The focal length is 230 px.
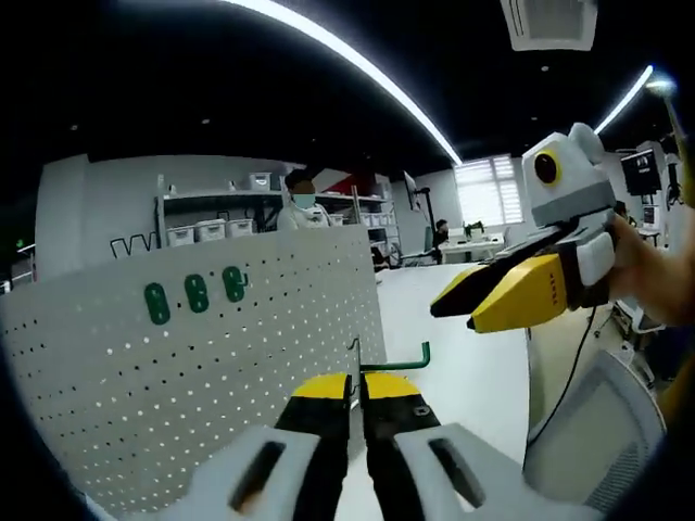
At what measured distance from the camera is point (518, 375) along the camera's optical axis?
1.203 feet

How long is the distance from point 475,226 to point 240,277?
4.119m

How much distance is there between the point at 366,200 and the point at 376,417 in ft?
14.347

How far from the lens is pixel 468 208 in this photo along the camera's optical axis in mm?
5110

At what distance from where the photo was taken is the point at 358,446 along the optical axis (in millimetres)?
305

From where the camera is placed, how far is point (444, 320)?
0.773 meters

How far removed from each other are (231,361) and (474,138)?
5.161 metres

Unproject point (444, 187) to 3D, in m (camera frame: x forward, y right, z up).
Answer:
(5.314, 2.378, 2.001)

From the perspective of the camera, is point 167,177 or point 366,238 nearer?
point 366,238

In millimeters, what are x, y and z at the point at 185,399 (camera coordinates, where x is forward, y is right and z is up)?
(179, -194, -157)

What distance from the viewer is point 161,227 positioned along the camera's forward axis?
4.725 feet

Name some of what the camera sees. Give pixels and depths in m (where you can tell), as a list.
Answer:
- green hook [399,366]
- white pegboard [194,368]: 0.200 m

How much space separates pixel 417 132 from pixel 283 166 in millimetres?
2435

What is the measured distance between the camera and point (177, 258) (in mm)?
199

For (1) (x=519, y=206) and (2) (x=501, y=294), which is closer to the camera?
(2) (x=501, y=294)

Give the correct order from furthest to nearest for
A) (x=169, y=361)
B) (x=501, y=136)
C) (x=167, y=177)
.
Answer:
(x=501, y=136) → (x=167, y=177) → (x=169, y=361)

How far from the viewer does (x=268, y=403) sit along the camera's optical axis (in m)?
0.272

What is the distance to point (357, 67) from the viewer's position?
1.414 m
